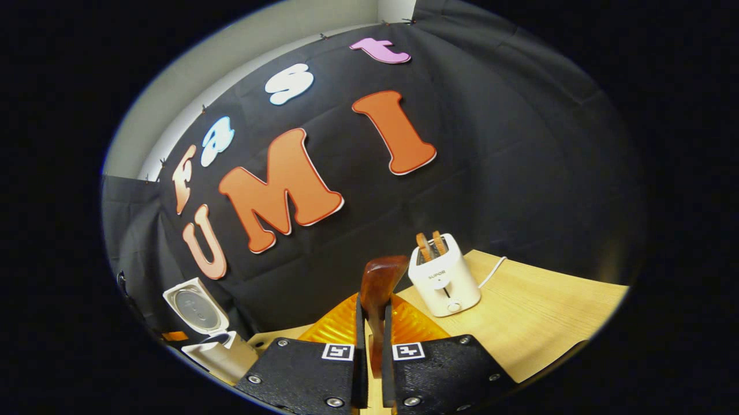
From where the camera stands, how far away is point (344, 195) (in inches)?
19.47

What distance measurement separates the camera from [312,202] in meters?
0.482

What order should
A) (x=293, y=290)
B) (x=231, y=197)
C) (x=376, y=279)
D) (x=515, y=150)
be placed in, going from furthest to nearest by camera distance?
(x=293, y=290) > (x=231, y=197) > (x=515, y=150) > (x=376, y=279)

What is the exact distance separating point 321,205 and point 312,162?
0.460 ft

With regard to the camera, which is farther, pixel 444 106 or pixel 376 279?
pixel 444 106

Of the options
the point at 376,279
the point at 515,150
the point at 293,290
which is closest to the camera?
the point at 376,279

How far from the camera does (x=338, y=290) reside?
548 mm

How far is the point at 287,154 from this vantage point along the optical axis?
1.540 feet

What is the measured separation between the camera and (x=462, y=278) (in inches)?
12.97

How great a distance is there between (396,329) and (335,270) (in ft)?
1.572

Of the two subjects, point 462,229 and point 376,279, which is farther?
point 462,229

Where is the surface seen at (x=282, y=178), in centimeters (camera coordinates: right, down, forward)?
(-25.1, -10.6, 47.2)

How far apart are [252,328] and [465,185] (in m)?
1.155

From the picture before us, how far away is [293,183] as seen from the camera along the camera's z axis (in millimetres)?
474

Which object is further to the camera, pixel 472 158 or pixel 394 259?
pixel 472 158

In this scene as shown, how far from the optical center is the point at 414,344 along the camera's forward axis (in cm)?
6.5

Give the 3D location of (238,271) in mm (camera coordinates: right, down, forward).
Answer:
(-482, 244, 511)

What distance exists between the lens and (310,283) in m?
0.534

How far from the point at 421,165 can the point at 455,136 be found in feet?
0.578

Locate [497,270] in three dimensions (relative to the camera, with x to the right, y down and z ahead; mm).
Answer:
(348, 184, 399)

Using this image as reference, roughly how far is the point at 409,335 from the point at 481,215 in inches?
23.18

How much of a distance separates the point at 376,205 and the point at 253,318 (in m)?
0.757

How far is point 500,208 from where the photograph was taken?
19.52 inches
